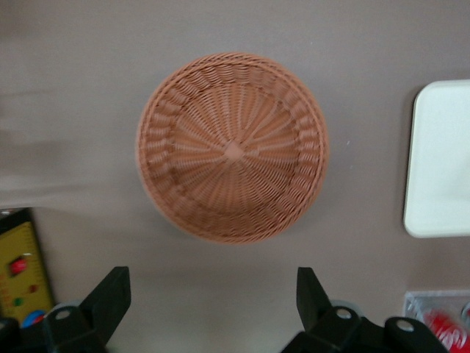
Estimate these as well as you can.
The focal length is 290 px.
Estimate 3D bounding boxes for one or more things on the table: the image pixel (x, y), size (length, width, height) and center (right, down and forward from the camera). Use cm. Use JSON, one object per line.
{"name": "brown wicker basket", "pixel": [233, 148], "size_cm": [28.2, 28.0, 5.9], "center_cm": [-0.4, -4.0, 46.1]}

